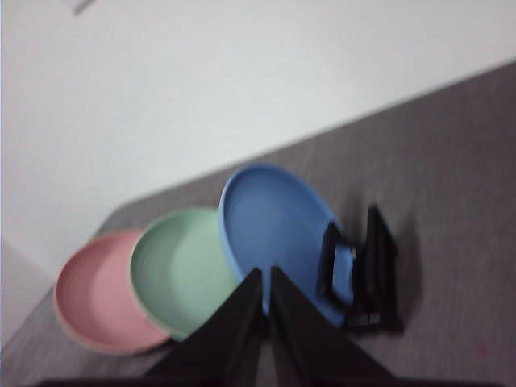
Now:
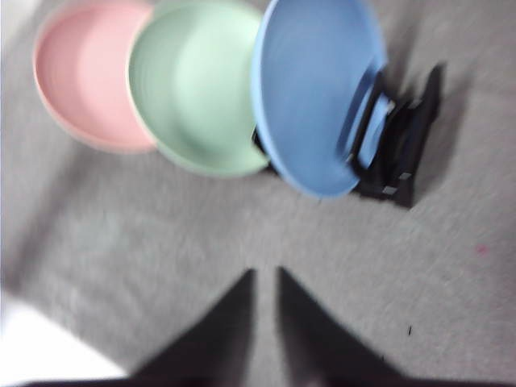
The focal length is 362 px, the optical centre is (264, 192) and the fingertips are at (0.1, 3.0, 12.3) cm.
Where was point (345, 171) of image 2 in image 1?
[327, 307]
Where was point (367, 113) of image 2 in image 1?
[328, 252]
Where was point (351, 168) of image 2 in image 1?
[332, 303]
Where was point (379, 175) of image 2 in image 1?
[359, 303]
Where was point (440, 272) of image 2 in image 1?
out of view
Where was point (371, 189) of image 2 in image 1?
[359, 322]
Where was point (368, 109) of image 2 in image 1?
[329, 249]
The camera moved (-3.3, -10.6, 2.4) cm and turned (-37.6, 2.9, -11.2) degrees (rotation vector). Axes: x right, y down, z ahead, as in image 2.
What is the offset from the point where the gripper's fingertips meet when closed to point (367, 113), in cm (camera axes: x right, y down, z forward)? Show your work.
In image 1: (328, 252)
Lens distortion: small
Corrected for the turn = (328, 252) rotated by (37.6, -2.9, 11.2) degrees = (326, 12)
Disparity in y = 12 - 113 = -101 px
Pixels from centre = 12 - 192 = -180 px
Depth = (focal length × move down - pixels from centre × move ahead) / disparity = (362 × (-10.6) - (-180) × 2.4) / (-101) = (-3837.2 - (-432)) / (-101) = -3405.2 / (-101) = 33.7 cm
Right of the camera = (x - centre x) × depth / focal length = (367 - 264) × 33.7 / 362 = 9.6 cm
Down from the camera = (y - centre y) × depth / focal length = (113 - 192) × 33.7 / 362 = -7.4 cm
From the fingertips = (right, down, depth) - fingertips = (9.6, -7.4, 33.7) - (0.1, 3.0, 12.3) = (9.5, -10.4, 21.4) cm
Between the fingers? no
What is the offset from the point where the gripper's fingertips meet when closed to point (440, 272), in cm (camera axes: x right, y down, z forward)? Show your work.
In image 1: out of view, so can't triangulate
Estimated depth ≈ 33.5 cm
Right of the camera ≈ 16.1 cm
Down from the camera ≈ 7.4 cm
From the fingertips = (right, down, depth) - fingertips = (16.1, 7.4, 33.5) - (0.1, 3.0, 12.3) = (16.0, 4.4, 21.2) cm
Between the fingers? no
